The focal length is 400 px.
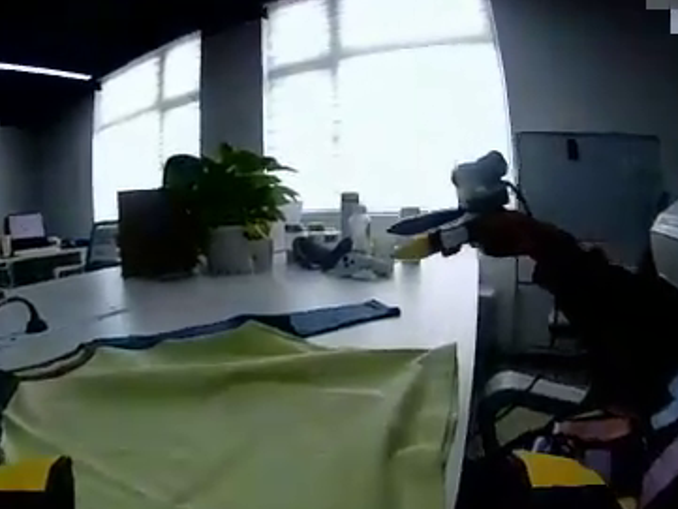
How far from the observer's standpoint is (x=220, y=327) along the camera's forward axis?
0.507 meters

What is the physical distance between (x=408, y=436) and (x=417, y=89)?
99.67 inches

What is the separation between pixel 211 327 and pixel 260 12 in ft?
10.115

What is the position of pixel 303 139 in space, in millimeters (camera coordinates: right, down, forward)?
(-246, -836, 2778)

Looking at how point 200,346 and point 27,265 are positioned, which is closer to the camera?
point 200,346

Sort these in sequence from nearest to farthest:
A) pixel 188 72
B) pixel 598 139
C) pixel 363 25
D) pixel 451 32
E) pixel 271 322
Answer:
pixel 271 322
pixel 598 139
pixel 451 32
pixel 363 25
pixel 188 72

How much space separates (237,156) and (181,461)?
95.5 cm

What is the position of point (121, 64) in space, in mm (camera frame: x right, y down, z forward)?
(-2251, -2104, 3401)

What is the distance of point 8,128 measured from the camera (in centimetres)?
371.7

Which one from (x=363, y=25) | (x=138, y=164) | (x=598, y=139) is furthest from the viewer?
(x=138, y=164)

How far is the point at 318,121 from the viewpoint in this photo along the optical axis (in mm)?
2714

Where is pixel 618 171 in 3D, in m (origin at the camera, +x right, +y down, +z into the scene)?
(1.559, -0.482, 1.742)

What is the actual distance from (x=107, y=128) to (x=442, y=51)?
347.1 centimetres

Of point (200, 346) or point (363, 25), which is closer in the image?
point (200, 346)

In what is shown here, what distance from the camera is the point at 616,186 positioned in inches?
69.03

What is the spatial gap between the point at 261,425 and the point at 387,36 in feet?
9.043

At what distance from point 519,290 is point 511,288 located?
0.048m

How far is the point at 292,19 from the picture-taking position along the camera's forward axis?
8.835 ft

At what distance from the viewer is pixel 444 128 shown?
2.379 m

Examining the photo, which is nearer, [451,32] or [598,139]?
[598,139]

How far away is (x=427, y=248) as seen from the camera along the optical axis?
49.4 centimetres

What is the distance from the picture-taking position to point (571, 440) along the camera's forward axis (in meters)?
0.216

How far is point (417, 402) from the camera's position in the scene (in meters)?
0.280
